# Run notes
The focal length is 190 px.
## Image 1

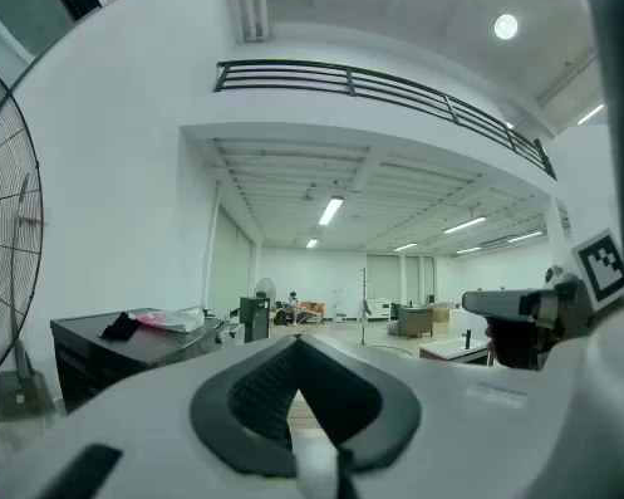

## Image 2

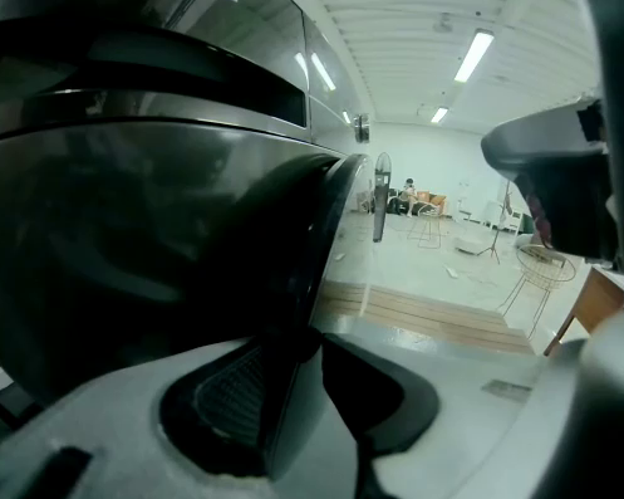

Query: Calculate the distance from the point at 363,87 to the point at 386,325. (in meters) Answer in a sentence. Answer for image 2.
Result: The actual distance between the point at 363,87 and the point at 386,325 is close to 4.30 m.
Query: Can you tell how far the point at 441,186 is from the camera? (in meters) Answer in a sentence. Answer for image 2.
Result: The photo places the point at 441,186 at a depth of 4.66 m.
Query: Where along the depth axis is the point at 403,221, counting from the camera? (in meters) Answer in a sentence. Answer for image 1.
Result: Relative to the camera, the point at 403,221 sits at a depth of 4.42 m.
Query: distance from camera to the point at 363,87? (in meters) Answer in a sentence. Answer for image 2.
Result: The point at 363,87 appears at a camera distance of 3.11 m.
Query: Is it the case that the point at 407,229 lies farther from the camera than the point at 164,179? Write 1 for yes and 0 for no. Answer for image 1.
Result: 1
